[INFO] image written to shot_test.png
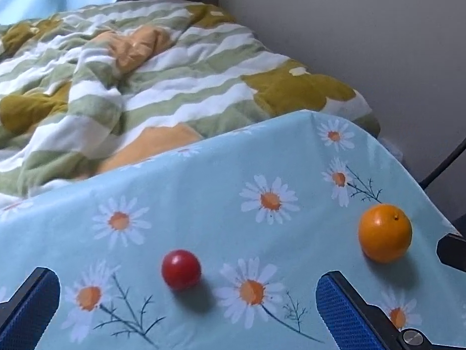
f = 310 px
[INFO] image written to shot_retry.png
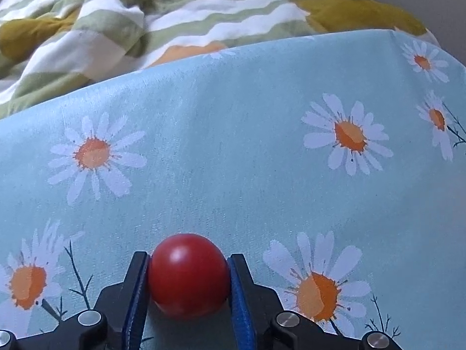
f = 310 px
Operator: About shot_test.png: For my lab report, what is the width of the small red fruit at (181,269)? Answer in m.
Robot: 0.031 meters
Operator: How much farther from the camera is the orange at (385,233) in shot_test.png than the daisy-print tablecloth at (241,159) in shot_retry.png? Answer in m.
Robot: 0.080 meters
